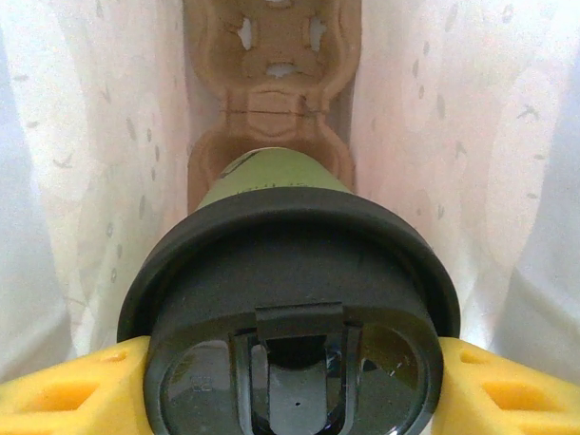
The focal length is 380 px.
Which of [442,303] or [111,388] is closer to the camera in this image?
[111,388]

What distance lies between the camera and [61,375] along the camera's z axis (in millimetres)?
72

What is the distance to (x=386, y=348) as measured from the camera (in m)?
0.07

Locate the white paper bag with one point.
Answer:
(88, 147)

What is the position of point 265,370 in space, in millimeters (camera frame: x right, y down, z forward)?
(-5, 30, 74)

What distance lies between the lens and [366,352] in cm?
7.5

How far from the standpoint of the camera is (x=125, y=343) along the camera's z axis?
0.09 m

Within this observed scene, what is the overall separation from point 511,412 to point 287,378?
0.128 feet

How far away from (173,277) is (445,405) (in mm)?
64

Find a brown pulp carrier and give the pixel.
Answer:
[269,72]

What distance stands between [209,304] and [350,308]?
0.086ft

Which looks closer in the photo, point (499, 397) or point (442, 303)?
point (499, 397)

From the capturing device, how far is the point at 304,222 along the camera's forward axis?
0.08 meters

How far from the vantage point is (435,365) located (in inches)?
3.09

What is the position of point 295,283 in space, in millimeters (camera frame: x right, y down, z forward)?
(1, 12, 70)

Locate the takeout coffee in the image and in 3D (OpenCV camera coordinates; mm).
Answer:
(287, 271), at (0, 10, 73)

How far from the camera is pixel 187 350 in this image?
0.07 metres

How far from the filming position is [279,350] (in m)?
0.07
